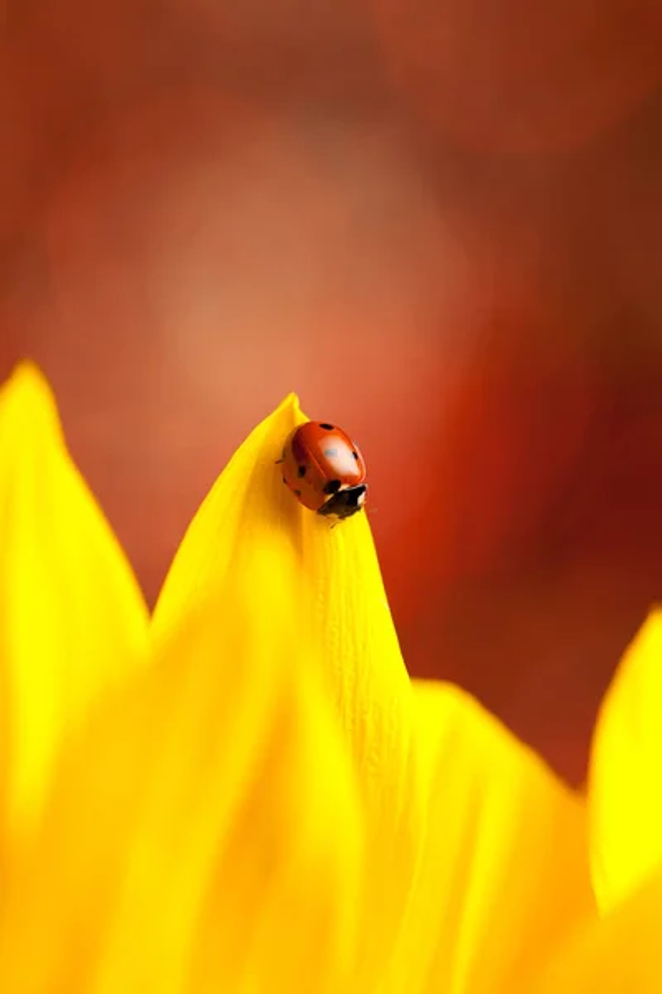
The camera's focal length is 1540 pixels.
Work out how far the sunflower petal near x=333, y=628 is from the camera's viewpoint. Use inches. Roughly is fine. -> 4in
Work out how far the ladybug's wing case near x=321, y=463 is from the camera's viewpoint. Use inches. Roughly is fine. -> 4in
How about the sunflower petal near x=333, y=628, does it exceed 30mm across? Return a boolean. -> False
